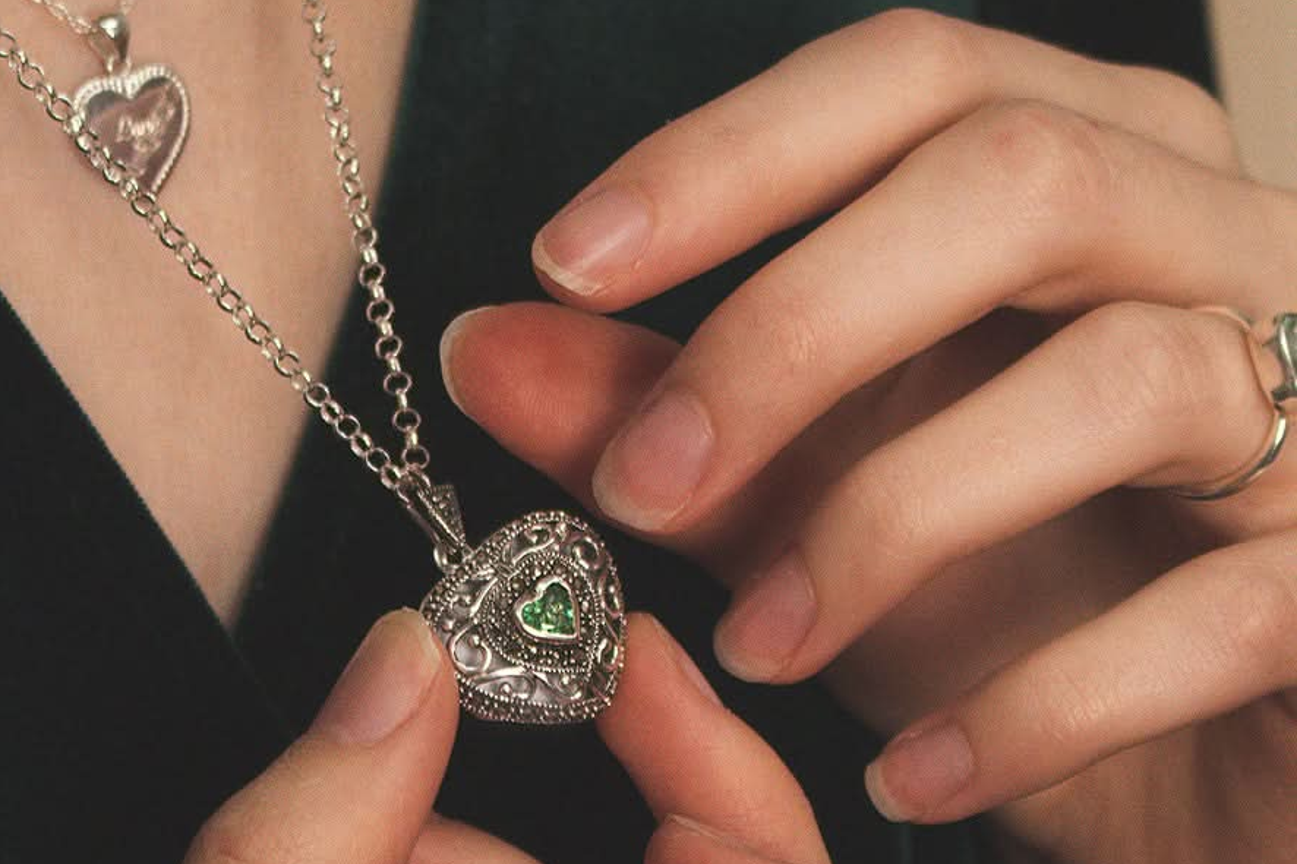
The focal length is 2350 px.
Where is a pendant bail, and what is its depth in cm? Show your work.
Location: (435, 517)
Edge pixels: (410, 470), (461, 561)
Size in the image = sqrt((461 - 410)**2 + (561 - 470)**2) = 104 px
Real size ~ 1.2 cm
Depth = focal length * real size / size in the image = 2350 * 1.2 / 104 = 27.1 cm
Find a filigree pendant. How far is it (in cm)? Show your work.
Location: (527, 615)
Edge pixels: (448, 488), (587, 716)
Size in the image = sqrt((587 - 448)**2 + (716 - 488)**2) = 267 px
Real size ~ 2.9 cm
Depth = focal length * real size / size in the image = 2350 * 2.9 / 267 = 25.5 cm
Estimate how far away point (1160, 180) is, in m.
0.26
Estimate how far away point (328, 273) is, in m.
0.28
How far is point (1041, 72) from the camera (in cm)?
27.2
